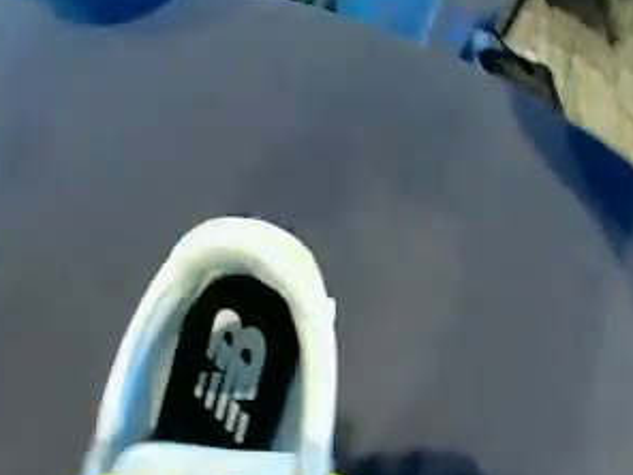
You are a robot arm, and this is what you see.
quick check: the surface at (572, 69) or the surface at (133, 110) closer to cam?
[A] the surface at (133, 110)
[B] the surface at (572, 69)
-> A
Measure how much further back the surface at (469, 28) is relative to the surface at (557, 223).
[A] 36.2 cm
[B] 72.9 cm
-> A
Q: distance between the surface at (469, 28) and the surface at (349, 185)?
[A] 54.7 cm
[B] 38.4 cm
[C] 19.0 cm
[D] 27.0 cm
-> A
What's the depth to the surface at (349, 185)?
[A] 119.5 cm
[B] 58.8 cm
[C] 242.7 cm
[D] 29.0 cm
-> D
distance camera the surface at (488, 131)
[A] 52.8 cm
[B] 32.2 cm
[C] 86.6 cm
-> B
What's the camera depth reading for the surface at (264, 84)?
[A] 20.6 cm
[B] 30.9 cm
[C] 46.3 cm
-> B
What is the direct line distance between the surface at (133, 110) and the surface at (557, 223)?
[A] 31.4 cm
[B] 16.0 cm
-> A
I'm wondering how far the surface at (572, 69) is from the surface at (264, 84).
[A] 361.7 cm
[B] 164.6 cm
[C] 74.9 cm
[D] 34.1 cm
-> B
